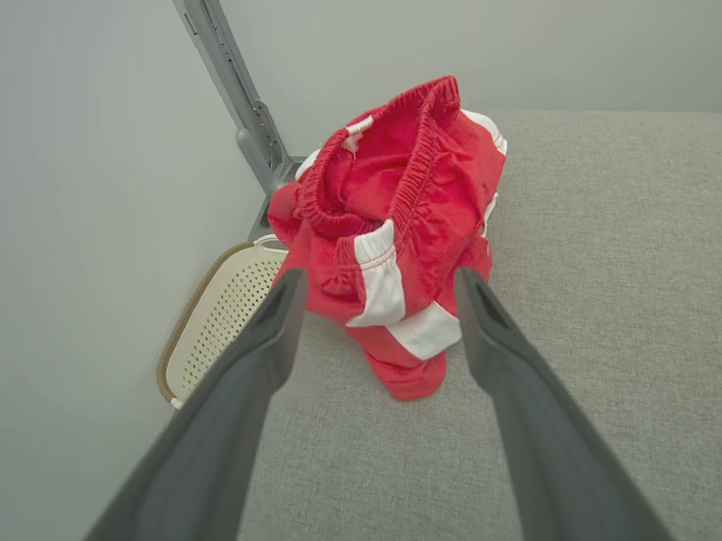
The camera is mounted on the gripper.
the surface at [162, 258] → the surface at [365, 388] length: 0.44 meters.
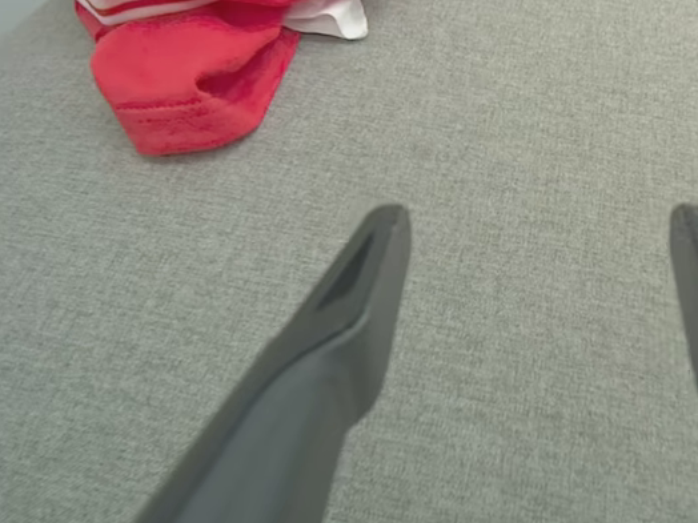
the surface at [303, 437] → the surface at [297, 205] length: 0.16 meters.
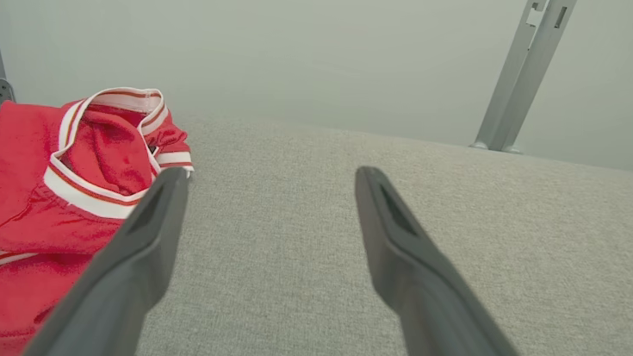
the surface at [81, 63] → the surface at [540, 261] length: 0.82 meters.
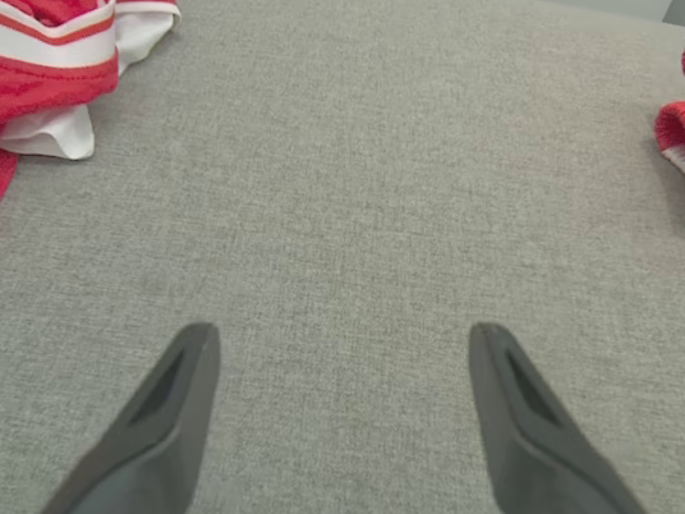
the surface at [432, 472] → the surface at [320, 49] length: 0.23 meters.
